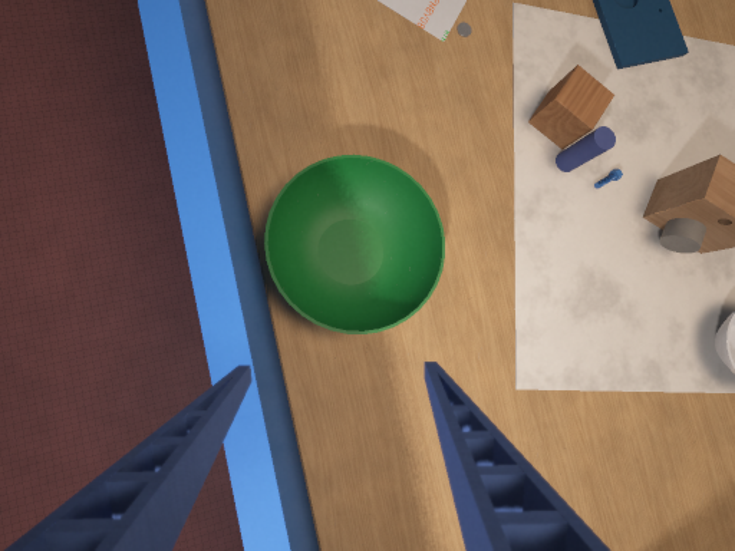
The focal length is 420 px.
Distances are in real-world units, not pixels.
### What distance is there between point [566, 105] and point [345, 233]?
10.8 inches

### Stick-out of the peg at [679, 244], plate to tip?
0.9 inches

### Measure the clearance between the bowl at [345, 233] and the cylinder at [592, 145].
7.4 inches

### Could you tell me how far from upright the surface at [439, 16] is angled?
90°

